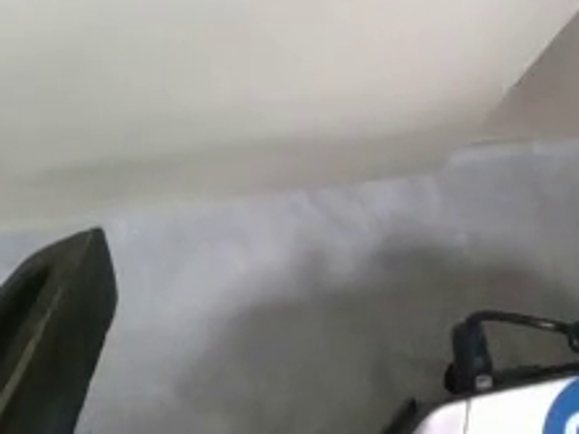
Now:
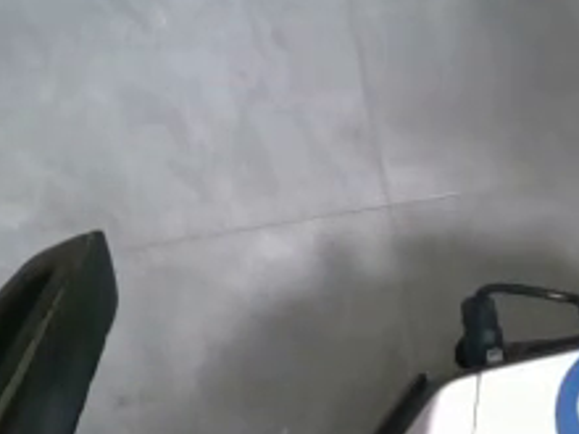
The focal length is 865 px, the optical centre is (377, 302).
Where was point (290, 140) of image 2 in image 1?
hidden
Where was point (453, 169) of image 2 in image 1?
out of view
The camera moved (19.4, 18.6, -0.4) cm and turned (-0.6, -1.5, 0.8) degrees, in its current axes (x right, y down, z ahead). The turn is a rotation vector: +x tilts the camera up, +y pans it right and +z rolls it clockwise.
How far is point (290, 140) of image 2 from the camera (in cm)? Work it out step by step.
In image 1: hidden, so can't triangulate
Depth ≈ 78.9 cm
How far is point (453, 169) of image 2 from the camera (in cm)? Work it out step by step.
In image 1: out of view, so can't triangulate
Depth ≈ 81.2 cm
